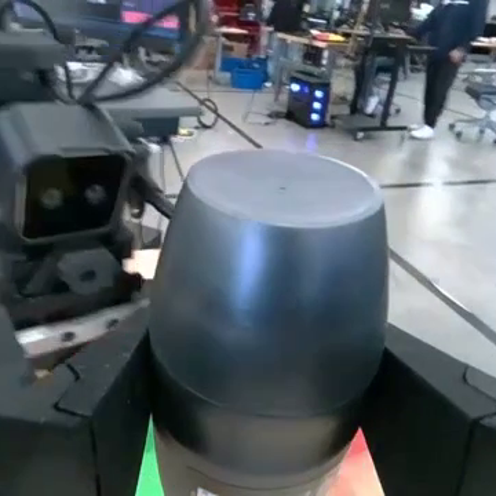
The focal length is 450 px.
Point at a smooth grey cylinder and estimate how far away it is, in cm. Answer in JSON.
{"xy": [270, 291], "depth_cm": 6.7}
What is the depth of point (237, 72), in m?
5.98
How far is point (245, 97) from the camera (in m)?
5.91
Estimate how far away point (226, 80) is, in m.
6.09
